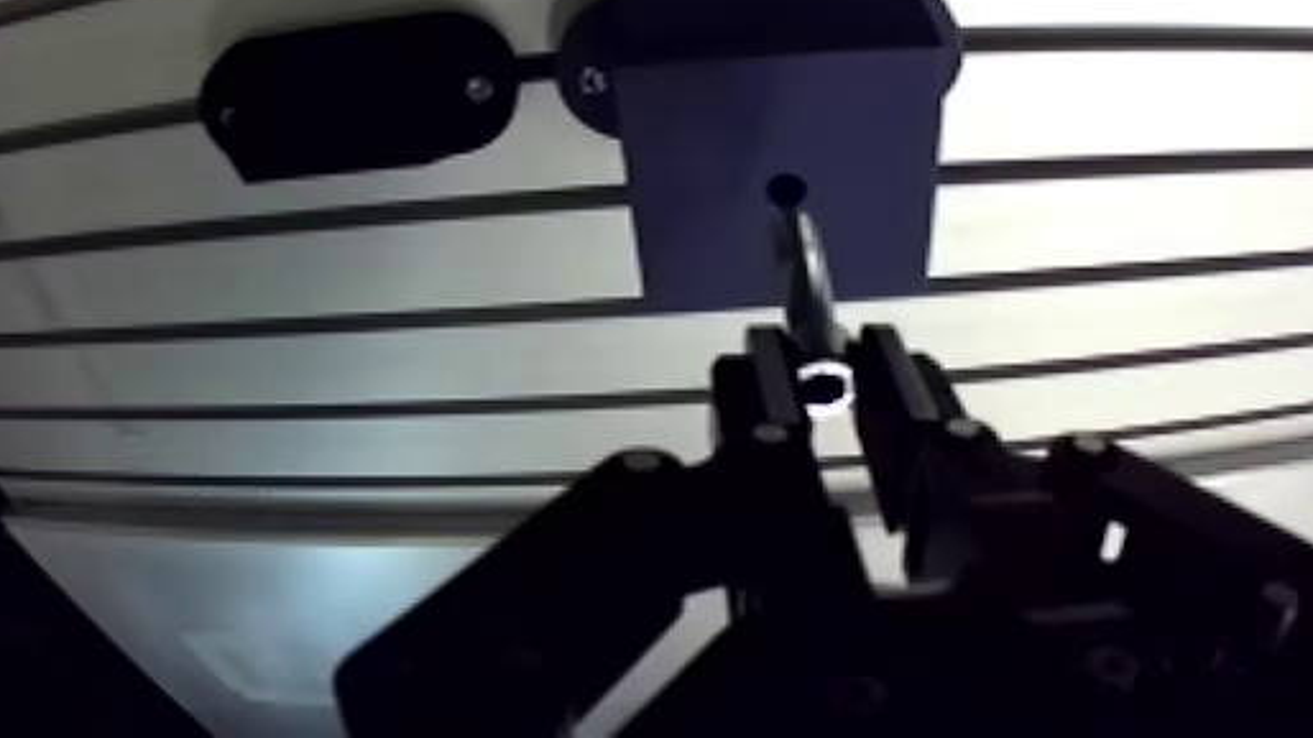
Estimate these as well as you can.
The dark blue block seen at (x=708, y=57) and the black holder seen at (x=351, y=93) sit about 122 millimetres from each other.
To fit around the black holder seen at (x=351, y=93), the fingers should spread 45 millimetres.
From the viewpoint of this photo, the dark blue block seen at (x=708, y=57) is 210 millimetres away.
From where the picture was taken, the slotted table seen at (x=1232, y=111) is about 289 millimetres away.
